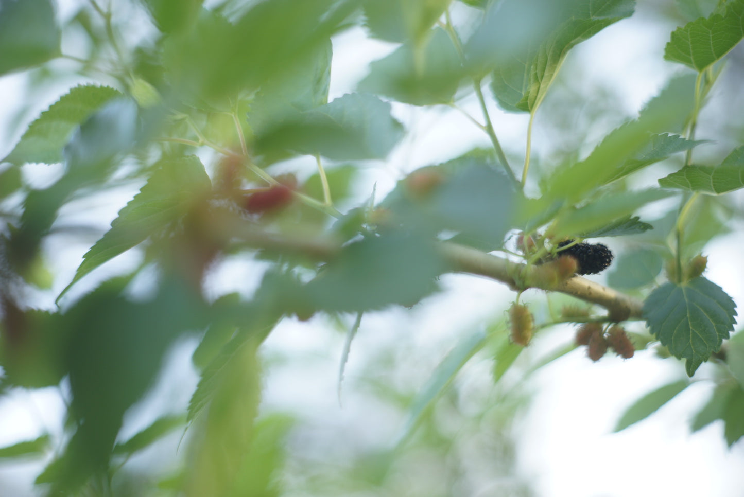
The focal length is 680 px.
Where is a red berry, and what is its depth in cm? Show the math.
Pixel: (269, 199)
Edge pixels: (245, 206), (292, 193)
Span in pixels = sqrt((292 - 245)**2 + (206 - 193)**2) = 49 px
Actual span ~ 1.8 cm
Distance from the camera = focal length * actual span / span in pixels = 680 * 1.8 / 49 = 25.0 cm
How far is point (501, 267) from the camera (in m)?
0.327
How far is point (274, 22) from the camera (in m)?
0.151
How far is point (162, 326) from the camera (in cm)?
15.0
